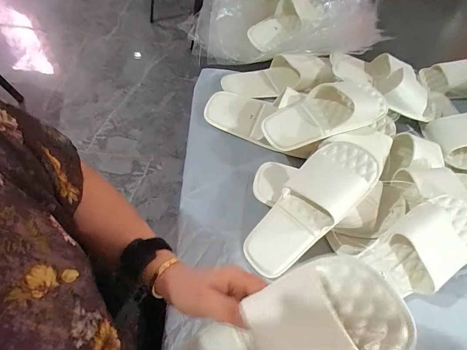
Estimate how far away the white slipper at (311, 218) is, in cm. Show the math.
Edge pixels: (248, 262), (365, 149)
Actual span across the view: about 24.1 cm
Span in pixels = sqrt((365 - 248)^2 + (262 - 149)^2) = 163 px
Focal length: about 310 px
Depth = focal length * actual span / span in pixels = 310 * 24.1 / 163 = 45.8 cm
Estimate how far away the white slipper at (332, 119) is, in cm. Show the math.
Edge pixels: (261, 132), (380, 93)
Actual span across the view: about 22.0 cm
Span in pixels = sqrt((380 - 261)^2 + (132 - 93)^2) = 125 px
Depth = focal length * actual span / span in pixels = 310 * 22.0 / 125 = 54.6 cm
